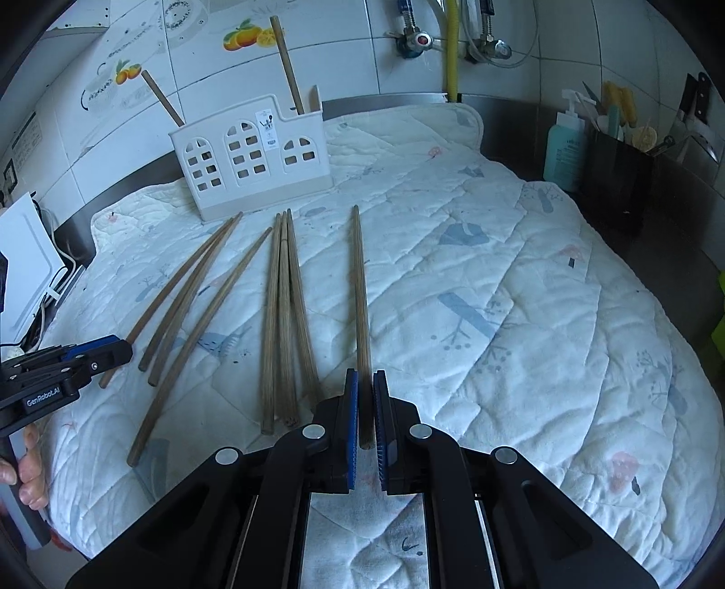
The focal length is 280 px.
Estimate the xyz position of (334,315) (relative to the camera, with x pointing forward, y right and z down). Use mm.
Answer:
(175, -17, 4)

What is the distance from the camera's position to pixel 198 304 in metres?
0.203

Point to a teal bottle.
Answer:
[562, 150]

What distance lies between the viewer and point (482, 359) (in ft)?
0.448

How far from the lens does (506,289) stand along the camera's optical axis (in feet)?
0.555

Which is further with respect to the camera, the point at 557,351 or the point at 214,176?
the point at 214,176

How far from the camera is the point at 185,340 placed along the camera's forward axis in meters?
0.176

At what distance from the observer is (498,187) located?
0.936ft

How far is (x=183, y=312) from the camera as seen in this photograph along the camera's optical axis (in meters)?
0.196

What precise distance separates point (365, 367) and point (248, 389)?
0.068 m

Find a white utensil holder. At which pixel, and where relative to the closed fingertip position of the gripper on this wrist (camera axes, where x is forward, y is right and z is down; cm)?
(252, 156), offset (15.0, -13.1, -21.7)

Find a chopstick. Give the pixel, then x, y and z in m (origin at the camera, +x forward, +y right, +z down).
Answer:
(359, 290), at (0.182, -0.001, -0.011)

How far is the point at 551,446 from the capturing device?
95 millimetres

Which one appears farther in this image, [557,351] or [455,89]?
[455,89]

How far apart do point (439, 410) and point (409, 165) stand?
1.186 feet

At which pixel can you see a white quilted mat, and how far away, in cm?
(521, 295), 16.3 cm

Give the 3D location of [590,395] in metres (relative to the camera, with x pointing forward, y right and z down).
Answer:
(0.106, 0.122, 0.046)

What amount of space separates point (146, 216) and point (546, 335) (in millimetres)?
601

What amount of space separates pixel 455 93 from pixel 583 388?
0.464 metres

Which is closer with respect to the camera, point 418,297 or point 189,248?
point 418,297

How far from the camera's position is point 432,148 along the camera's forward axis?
0.393m

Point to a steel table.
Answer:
[671, 254]

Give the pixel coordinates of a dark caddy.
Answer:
(619, 177)
